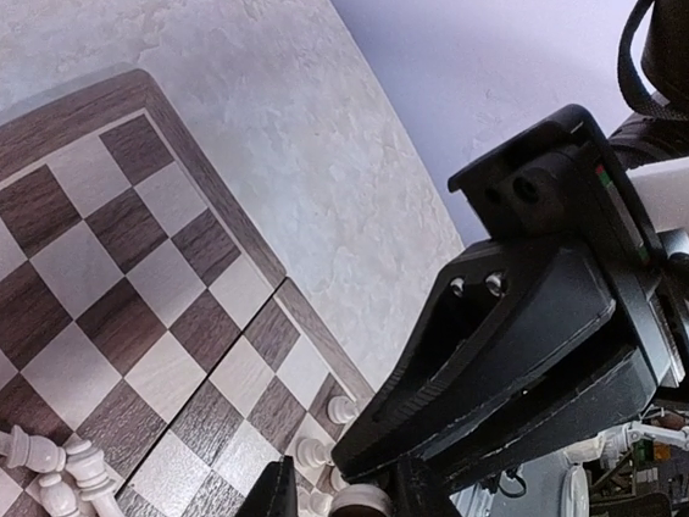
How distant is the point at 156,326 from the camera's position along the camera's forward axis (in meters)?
0.171

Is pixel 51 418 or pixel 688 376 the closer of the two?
pixel 688 376

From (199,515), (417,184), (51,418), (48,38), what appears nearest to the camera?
(51,418)

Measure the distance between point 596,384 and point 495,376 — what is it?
0.089ft

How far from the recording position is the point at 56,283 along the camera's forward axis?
0.141 metres

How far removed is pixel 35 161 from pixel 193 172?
0.083 m

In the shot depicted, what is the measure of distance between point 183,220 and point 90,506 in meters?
0.135

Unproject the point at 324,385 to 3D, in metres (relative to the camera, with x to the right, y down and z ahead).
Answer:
(-0.011, 0.073, 0.241)

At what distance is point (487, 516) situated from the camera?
0.400 m

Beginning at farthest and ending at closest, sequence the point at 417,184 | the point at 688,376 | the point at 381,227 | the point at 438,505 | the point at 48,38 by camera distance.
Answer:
the point at 417,184 → the point at 381,227 → the point at 48,38 → the point at 688,376 → the point at 438,505

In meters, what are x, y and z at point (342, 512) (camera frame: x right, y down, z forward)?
(0.000, 0.057, 0.086)

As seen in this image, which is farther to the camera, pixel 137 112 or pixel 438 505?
pixel 137 112

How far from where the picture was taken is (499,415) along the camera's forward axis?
3.80 inches

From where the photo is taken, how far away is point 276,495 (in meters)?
0.076

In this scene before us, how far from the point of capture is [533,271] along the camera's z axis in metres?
0.092

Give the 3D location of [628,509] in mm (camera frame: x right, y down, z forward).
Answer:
(1262, 1102, 1389)

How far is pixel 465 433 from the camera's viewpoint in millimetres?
97

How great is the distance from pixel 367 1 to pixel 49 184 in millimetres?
513

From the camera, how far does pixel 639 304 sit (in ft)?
0.291

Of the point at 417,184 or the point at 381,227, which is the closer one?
the point at 381,227

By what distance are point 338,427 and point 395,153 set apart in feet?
1.051

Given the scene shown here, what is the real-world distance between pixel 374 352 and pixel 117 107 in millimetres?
250

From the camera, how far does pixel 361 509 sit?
0.277 feet
